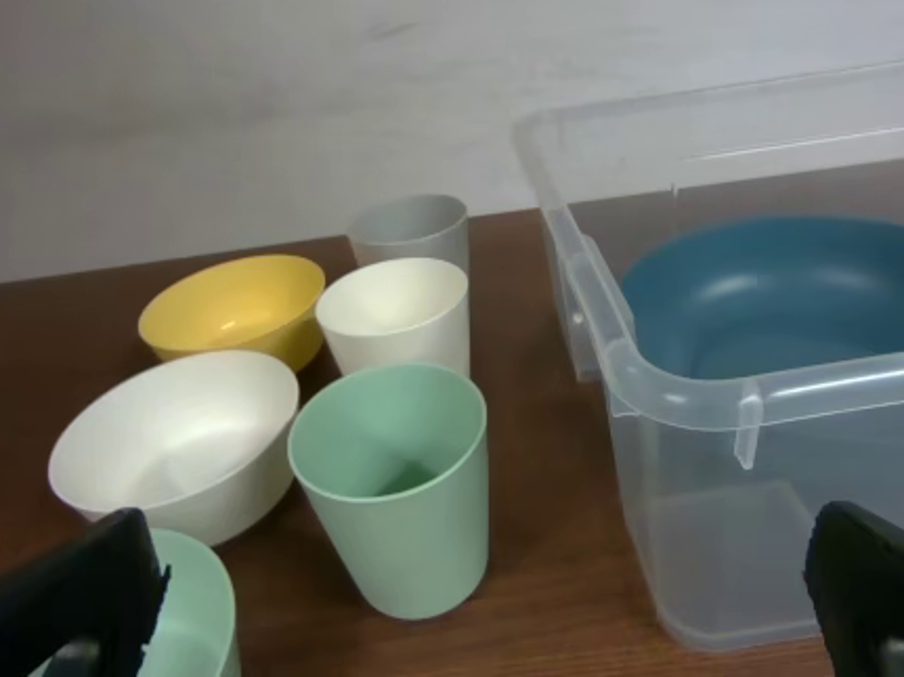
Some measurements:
For the blue bowl seen at (766,296) to end up at the green cup, does it shift right or left? -> left
Based on the image, is the green cup less than 5 cm across? Yes or no? -> No
Which way in the image, up or down, should the robot move the green cup to put it at the blue bowl seen at (766,296)? -> up
